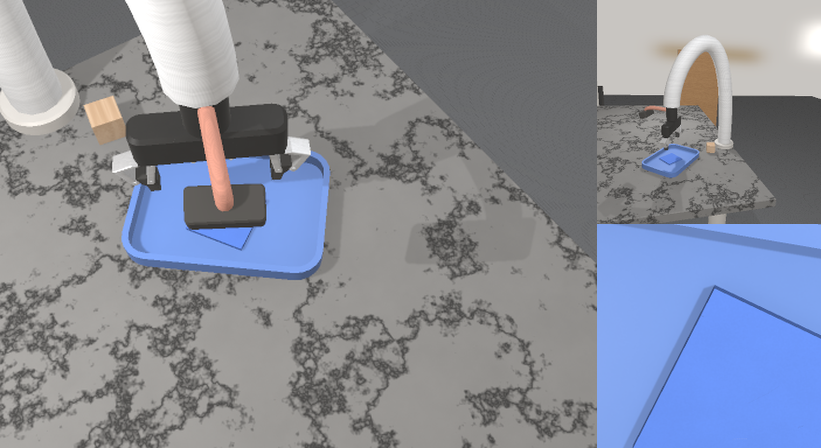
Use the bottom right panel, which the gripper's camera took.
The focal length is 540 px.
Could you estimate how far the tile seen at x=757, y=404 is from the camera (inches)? Approximately 7.3 inches
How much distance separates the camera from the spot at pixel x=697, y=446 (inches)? Approximately 7.5 inches
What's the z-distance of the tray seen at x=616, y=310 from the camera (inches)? Approximately 7.0 inches
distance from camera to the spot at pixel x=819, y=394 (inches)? Approximately 7.2 inches
